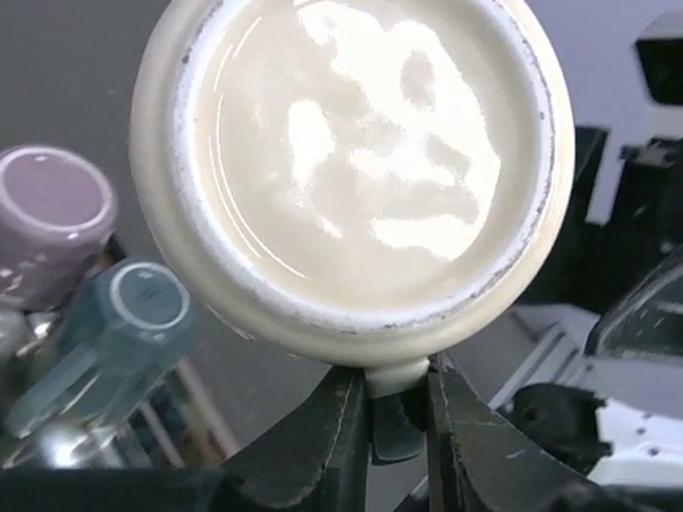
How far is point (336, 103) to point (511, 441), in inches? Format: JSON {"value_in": 2.5}
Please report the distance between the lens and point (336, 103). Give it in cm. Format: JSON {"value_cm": 11.0}
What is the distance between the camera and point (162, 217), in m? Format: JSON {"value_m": 0.106}
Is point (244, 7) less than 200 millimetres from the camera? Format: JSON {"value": true}
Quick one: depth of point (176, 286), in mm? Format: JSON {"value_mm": 407}
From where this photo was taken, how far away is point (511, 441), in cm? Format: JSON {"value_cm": 8.7}
